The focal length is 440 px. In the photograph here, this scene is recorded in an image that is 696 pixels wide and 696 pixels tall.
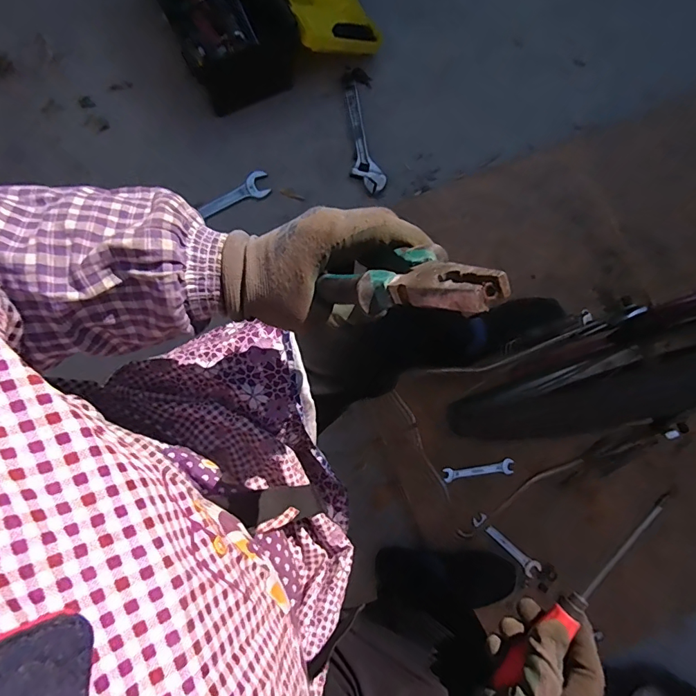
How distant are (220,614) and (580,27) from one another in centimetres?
141.4

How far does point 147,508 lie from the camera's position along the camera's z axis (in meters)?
0.168

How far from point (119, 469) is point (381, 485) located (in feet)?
2.506

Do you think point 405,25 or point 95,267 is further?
point 405,25

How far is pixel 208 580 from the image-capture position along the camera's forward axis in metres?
0.183

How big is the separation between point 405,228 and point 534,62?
41.39 inches

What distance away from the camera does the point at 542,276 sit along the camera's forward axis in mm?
957

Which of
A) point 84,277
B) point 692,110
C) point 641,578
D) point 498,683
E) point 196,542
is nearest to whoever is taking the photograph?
point 196,542

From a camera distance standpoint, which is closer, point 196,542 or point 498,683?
point 196,542

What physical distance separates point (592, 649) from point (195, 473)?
0.366 meters

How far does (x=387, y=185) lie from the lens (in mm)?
987

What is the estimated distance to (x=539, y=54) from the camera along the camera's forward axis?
105.6 centimetres

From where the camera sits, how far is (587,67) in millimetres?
1060

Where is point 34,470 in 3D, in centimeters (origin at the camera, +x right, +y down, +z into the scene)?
(-10.8, 4.2, 15.1)

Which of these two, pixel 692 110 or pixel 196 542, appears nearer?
pixel 196 542

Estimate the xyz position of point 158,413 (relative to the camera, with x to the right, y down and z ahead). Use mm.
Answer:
(-191, 66, 441)

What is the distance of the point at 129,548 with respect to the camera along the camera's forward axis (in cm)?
15.6

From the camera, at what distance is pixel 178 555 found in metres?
0.171

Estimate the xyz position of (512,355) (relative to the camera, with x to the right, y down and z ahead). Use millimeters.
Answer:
(215, 9, 573)

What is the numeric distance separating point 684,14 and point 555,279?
30.94 inches

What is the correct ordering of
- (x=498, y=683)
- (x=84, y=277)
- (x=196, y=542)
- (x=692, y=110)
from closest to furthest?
(x=196, y=542) → (x=84, y=277) → (x=498, y=683) → (x=692, y=110)

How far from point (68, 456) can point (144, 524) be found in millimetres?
37

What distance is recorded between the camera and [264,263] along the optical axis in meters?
0.303
